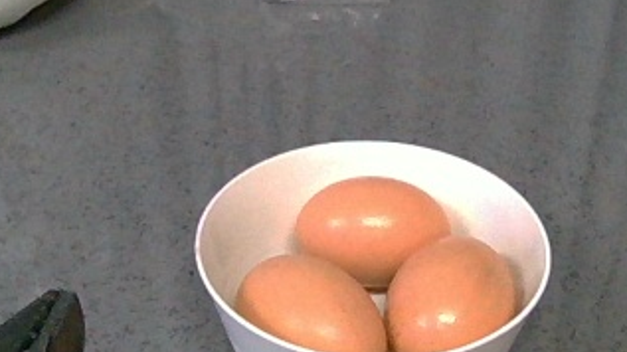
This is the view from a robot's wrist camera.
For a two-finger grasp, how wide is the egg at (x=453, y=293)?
1.7 inches
